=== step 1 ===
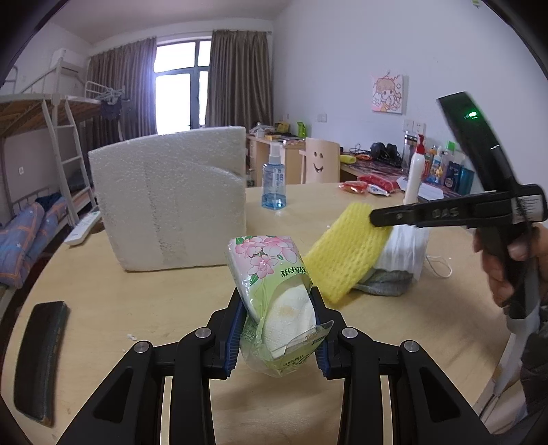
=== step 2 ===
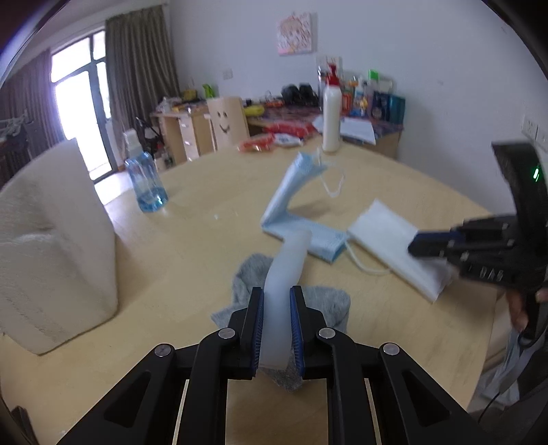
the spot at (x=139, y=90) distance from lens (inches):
80.7
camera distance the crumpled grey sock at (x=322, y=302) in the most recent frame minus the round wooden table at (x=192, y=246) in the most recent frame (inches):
-2.8
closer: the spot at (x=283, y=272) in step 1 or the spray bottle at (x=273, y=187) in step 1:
spot at (x=283, y=272) in step 1
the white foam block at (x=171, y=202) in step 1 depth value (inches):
7.8
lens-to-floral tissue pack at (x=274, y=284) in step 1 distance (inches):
4.0
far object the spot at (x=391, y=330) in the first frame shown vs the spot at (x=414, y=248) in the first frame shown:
spot at (x=414, y=248) in the first frame shown
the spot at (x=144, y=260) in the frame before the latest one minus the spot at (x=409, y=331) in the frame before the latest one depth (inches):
2.2
